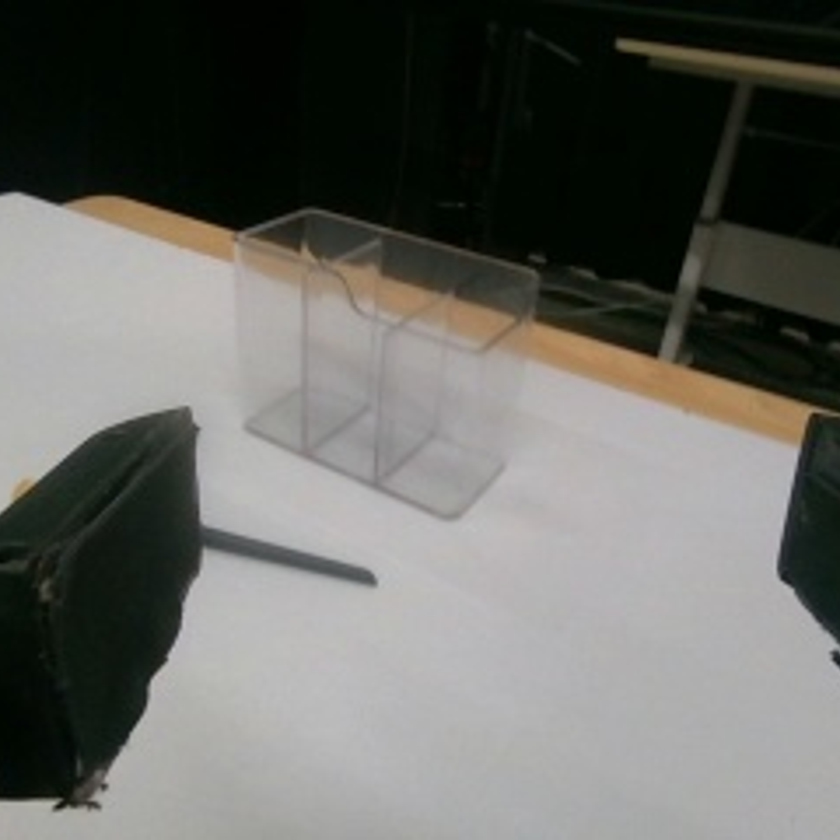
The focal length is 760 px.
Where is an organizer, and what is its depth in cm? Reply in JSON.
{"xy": [386, 362], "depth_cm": 31.6}
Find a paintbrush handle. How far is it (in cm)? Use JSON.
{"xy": [295, 558], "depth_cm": 31.0}
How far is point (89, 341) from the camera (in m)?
0.456
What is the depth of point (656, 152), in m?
2.004
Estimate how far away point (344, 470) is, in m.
0.362
